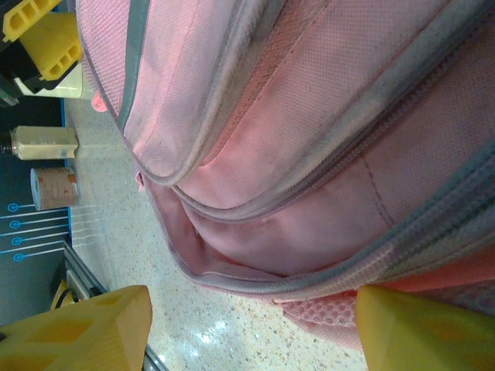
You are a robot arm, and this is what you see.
How far to the left or right of where the gripper is pointing is the pink backpack seen at (310, 138)?
Right by 0.8in.

What forward distance along the gripper's axis separates the fingertips from the pink backpack seen at (310, 138)?
1.2in.

image from the wrist: is it up or down to get on the pink backpack seen at (310, 138)
Up.

